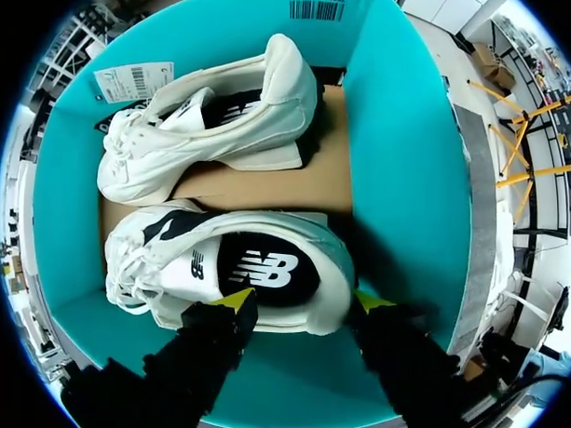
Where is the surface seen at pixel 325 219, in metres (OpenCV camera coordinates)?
(0.038, 0.005, 0.184)

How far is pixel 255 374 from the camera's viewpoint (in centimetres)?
10.3

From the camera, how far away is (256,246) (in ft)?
0.52

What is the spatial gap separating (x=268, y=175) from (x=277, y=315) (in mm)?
137

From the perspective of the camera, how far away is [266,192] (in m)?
0.20

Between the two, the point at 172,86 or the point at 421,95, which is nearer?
the point at 421,95

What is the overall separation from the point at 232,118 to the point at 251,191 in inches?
3.07

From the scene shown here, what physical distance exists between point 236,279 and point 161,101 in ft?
0.54

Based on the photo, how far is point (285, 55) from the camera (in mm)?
87

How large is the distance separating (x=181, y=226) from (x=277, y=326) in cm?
10.0

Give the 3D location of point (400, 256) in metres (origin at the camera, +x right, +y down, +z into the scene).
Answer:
(0.068, 0.025, 0.101)

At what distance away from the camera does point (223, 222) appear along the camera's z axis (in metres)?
0.12

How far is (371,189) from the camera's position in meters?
0.14

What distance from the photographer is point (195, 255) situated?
0.13 meters

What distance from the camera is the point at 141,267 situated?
0.12 meters

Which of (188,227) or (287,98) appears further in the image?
(188,227)

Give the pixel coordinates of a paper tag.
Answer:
[130,80]

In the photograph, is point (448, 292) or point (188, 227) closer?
point (448, 292)
